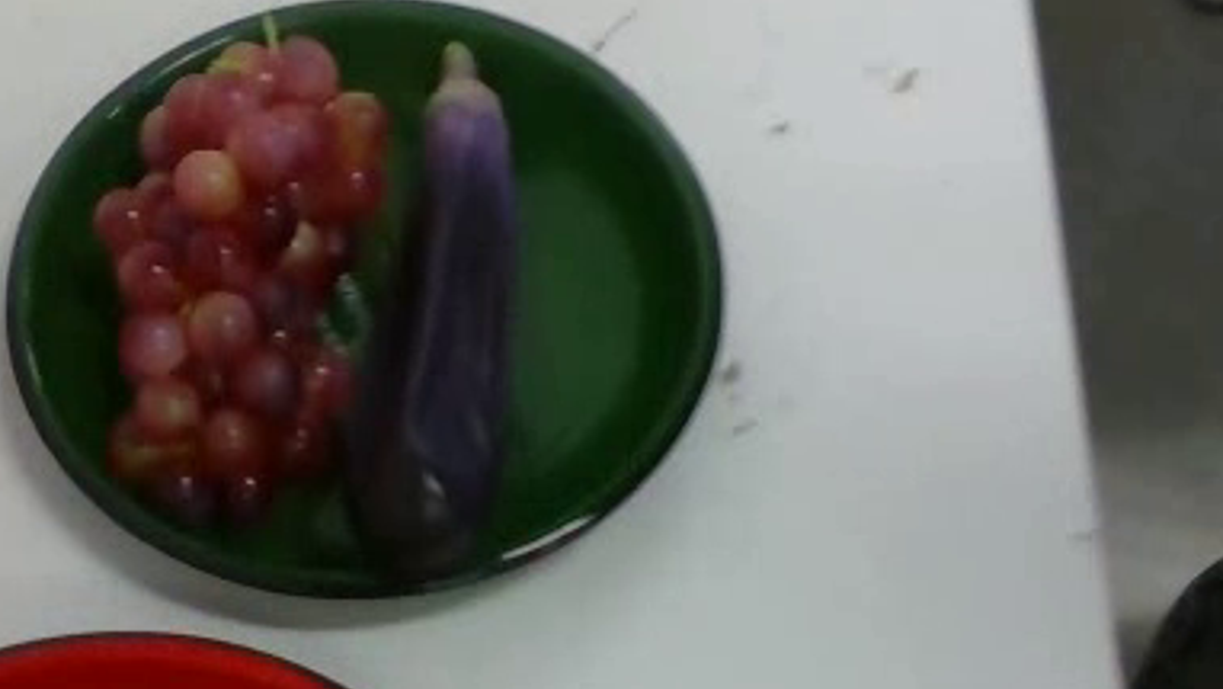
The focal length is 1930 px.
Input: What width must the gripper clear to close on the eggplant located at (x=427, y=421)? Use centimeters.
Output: 4.1 centimeters
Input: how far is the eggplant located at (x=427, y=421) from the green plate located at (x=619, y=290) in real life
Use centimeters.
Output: 11.2 centimeters
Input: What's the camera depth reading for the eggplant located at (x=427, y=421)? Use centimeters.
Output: 54.5 centimeters
